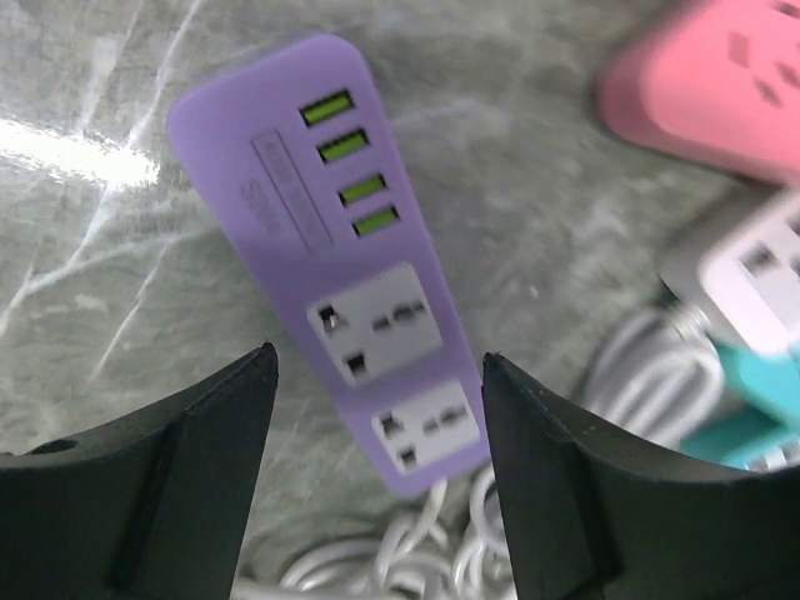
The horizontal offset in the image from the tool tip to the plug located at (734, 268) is 125 mm right.
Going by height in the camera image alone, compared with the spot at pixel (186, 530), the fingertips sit higher.
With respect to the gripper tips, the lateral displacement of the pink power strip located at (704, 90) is 86 mm right.
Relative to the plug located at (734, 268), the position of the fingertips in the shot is lower.
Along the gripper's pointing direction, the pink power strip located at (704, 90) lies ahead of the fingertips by 44 mm.
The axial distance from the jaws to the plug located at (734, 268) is 40 mm.
